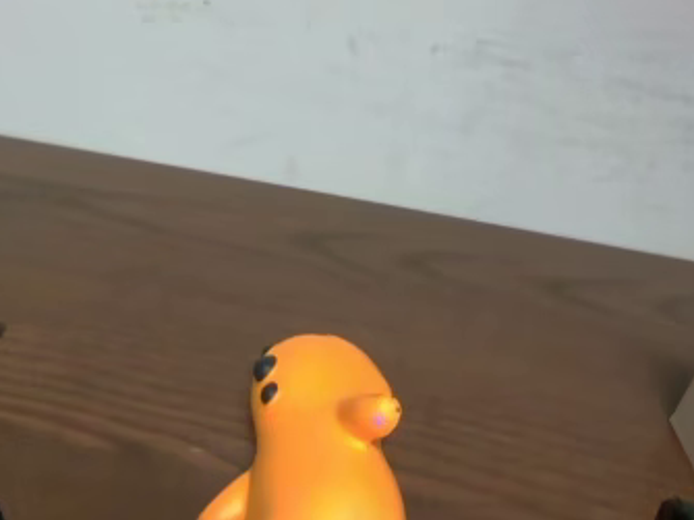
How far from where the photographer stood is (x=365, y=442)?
9.99 inches

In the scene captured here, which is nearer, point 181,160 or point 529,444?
point 529,444

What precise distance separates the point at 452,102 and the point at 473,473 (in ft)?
1.110

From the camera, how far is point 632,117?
0.575 meters

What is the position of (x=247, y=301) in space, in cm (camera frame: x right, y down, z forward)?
(-6.6, 2.8, 44.3)

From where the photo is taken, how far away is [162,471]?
0.304 meters

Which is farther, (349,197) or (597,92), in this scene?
(349,197)

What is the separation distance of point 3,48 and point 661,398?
58.7cm

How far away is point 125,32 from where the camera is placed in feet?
1.859

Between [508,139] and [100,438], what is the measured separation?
420mm

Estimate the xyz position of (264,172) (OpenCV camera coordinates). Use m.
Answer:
(-0.076, -0.079, 0.616)

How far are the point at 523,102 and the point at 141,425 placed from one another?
0.410 m

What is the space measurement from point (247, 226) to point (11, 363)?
0.227m

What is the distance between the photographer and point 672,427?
40.5cm

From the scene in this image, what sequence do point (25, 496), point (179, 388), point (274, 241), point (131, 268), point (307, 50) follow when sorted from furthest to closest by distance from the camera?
point (307, 50), point (274, 241), point (131, 268), point (179, 388), point (25, 496)

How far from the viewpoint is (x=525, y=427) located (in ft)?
1.246

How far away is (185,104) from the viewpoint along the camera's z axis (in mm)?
592

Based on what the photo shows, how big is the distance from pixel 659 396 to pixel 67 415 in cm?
35.4

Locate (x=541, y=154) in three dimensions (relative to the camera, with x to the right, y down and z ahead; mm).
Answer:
(167, -90, 595)

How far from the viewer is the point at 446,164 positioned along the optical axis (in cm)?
60.3

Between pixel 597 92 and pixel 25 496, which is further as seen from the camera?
pixel 597 92

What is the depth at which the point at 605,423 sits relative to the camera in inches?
15.64

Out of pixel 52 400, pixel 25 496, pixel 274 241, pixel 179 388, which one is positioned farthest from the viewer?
pixel 274 241
